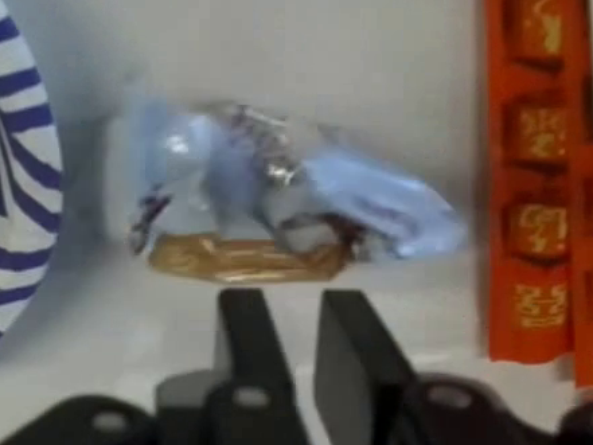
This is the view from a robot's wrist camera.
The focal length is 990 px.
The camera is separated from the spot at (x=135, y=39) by 0.231 m.
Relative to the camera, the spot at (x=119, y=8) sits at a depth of 0.226 m.
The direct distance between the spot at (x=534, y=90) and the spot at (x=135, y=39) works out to 0.092 m.
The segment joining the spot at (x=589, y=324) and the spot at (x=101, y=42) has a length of 0.147 m.
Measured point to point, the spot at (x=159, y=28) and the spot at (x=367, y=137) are 0.058 m apart.
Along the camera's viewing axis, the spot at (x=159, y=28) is 0.230 m out.
